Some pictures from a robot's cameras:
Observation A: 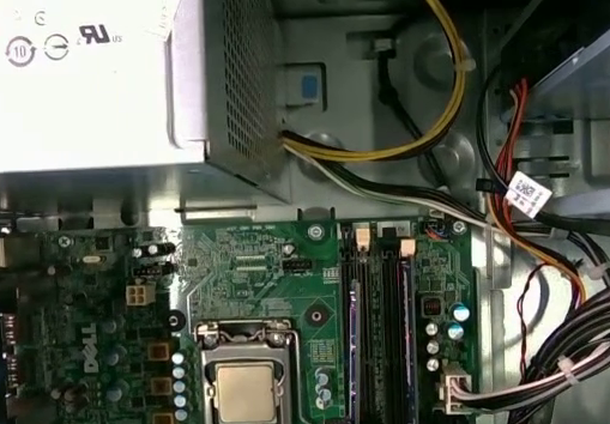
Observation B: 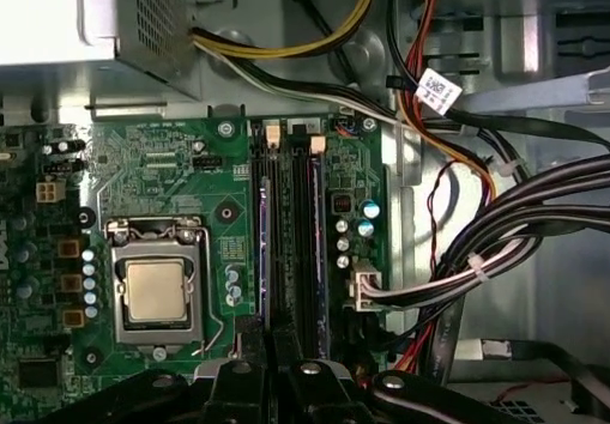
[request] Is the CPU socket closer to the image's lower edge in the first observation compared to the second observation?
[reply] yes
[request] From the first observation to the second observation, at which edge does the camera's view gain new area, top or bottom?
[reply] bottom
